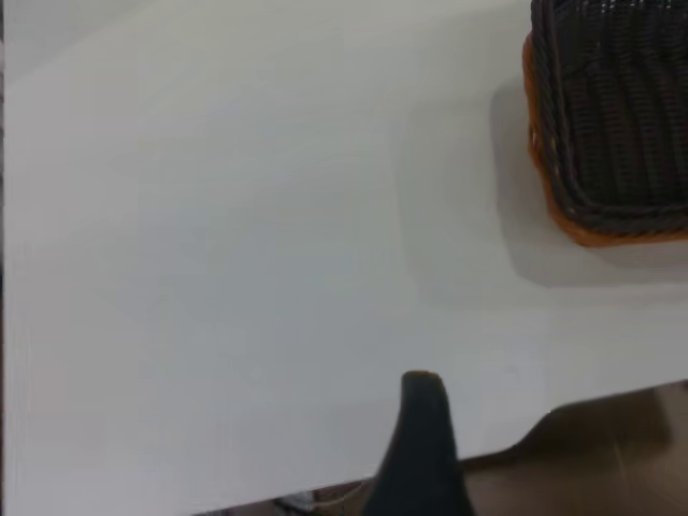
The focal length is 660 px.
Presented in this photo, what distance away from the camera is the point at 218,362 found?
583 millimetres

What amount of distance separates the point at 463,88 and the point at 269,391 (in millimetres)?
363

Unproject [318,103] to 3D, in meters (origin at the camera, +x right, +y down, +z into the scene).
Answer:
(-0.034, -0.169, 0.687)

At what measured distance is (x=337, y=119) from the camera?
677 millimetres

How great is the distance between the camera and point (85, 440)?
1.849 feet

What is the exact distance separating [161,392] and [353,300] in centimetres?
18.5

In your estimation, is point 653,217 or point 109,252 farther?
point 109,252

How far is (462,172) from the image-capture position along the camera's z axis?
64.3 cm

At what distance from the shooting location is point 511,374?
55.9 cm

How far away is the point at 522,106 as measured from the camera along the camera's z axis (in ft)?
2.188

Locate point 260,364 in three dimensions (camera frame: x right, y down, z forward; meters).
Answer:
(-0.080, 0.088, 0.579)

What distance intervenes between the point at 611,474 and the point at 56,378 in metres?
0.894

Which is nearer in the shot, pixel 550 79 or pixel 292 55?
pixel 550 79

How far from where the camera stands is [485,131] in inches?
25.93

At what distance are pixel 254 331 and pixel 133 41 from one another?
0.379m

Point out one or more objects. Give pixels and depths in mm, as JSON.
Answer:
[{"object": "nested baskets", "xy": [613, 118], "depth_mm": 588}]

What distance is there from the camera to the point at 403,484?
0.088 meters
